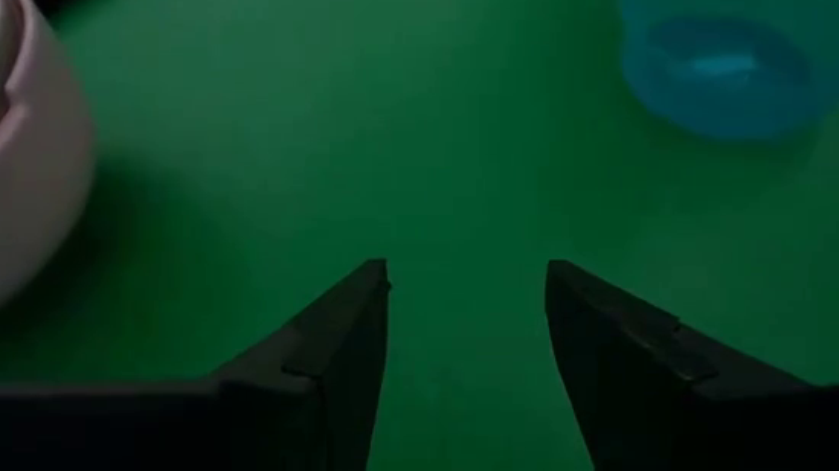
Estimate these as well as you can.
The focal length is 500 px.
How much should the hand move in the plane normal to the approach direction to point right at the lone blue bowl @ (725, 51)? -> 15.2 cm right and 4.1 cm up.
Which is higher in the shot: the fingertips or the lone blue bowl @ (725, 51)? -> The lone blue bowl @ (725, 51).
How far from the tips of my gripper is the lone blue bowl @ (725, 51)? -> 24.5 cm.
